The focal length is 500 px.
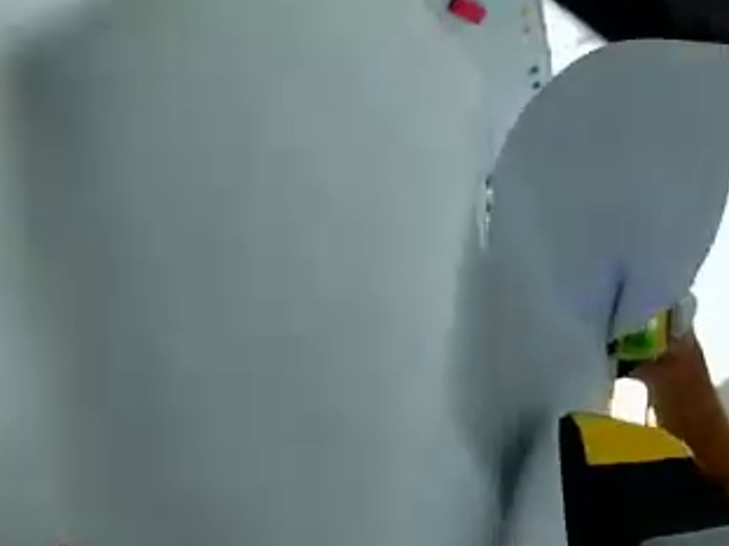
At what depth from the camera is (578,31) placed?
378.0 cm

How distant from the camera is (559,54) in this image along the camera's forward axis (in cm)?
374.1

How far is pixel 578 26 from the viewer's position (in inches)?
150.25

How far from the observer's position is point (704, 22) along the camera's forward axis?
2.37 meters

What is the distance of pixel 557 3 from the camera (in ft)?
13.16

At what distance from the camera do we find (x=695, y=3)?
2.34 m
